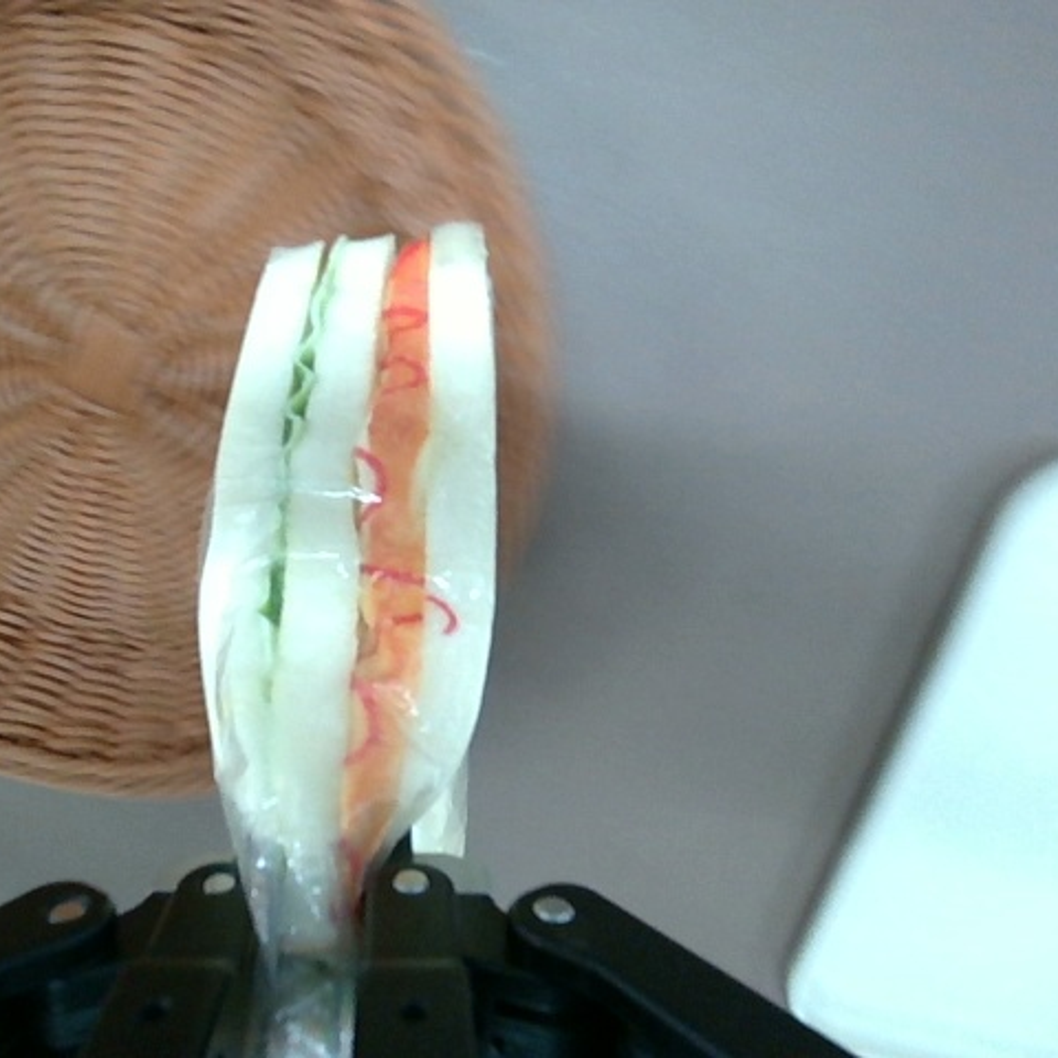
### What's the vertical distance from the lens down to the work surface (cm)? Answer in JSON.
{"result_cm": 30.3}

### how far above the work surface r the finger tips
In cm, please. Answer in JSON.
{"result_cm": 16.5}

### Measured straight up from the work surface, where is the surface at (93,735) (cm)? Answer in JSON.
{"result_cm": 4.3}

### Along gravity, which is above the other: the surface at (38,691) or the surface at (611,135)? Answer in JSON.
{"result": "surface at (38,691)"}

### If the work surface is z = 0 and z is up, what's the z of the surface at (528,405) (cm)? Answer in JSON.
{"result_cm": 5.8}

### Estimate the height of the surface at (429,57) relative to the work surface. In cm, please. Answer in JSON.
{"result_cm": 5.9}

